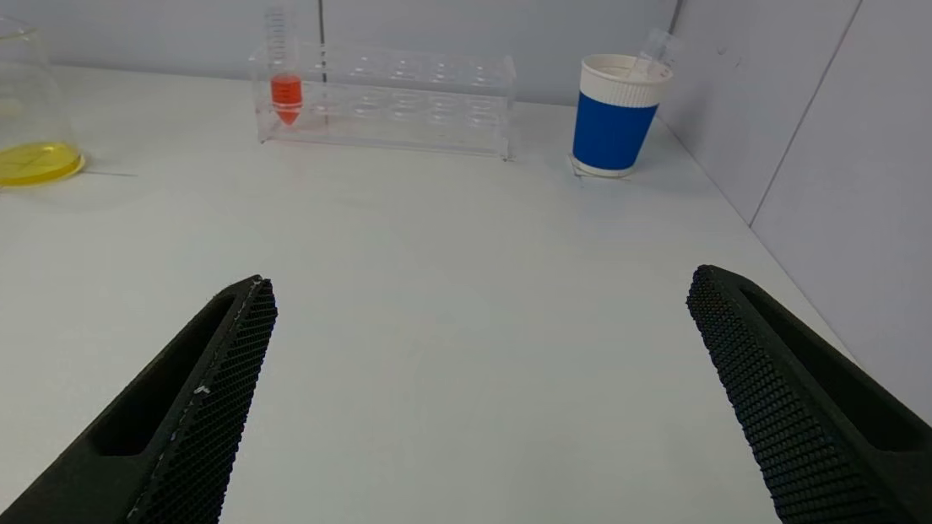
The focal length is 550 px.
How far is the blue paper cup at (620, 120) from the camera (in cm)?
49.6
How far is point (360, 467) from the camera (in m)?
0.248
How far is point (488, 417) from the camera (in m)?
0.276
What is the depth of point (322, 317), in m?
0.326
